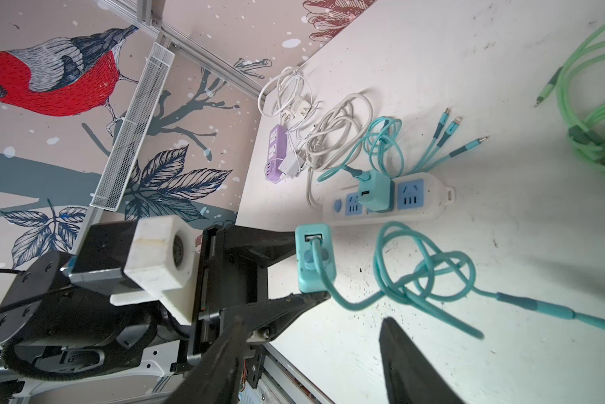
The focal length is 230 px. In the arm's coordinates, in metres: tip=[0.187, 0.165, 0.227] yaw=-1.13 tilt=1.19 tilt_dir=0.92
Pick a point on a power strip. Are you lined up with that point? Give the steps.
Power strip: at (420, 194)
Spot straight below the gripper: (476, 329)
Offset right in the picture ≈ -0.008 m
Offset up in the picture ≈ 0.132 m
Picture right, in the arm's axes = (cos(yaw), sin(yaw)) = (cos(-1.13), sin(-1.13)) = (0.427, -0.904)
Picture up, in the arm's axes = (-sin(yaw), cos(yaw)) = (0.904, 0.427)
Move = offset right · picture right + offset up · picture up = -0.008 · (0.427, -0.904) + 0.132 · (0.904, 0.427) = (0.116, 0.064) m
Target = tip + move = (0.187, 0.165) + (0.116, 0.064) = (0.303, 0.229) m
Distance to move = √(0.116² + 0.064²) = 0.132 m
Lined up (within 0.02 m)? 0.132 ≥ 0.02, so no
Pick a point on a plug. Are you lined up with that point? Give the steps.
Plug: at (309, 232)
Spot straight below the gripper: (476, 329)
Offset right in the picture ≈ -0.033 m
Offset up in the picture ≈ 0.056 m
Picture right, in the arm's axes = (cos(yaw), sin(yaw)) = (cos(-1.13), sin(-1.13)) = (0.427, -0.904)
Picture up, in the arm's axes = (-sin(yaw), cos(yaw)) = (0.904, 0.427)
Move = offset right · picture right + offset up · picture up = -0.033 · (0.427, -0.904) + 0.056 · (0.904, 0.427) = (0.037, 0.054) m
Target = tip + move = (0.187, 0.165) + (0.037, 0.054) = (0.224, 0.219) m
Distance to move = √(0.037² + 0.054²) = 0.065 m
Lined up (within 0.02 m)? 0.065 ≥ 0.02, so no
